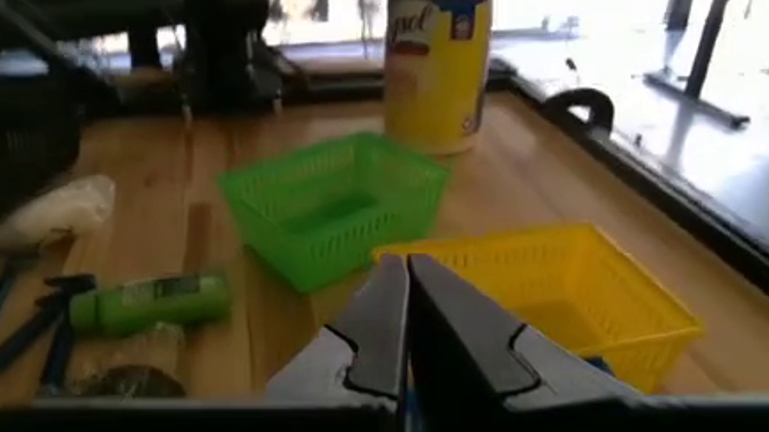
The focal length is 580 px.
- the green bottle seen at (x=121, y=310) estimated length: 9.6 cm
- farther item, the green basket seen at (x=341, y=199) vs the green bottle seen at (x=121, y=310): the green basket
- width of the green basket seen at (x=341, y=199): 16.0 cm
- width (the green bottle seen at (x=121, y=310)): 2.9 cm
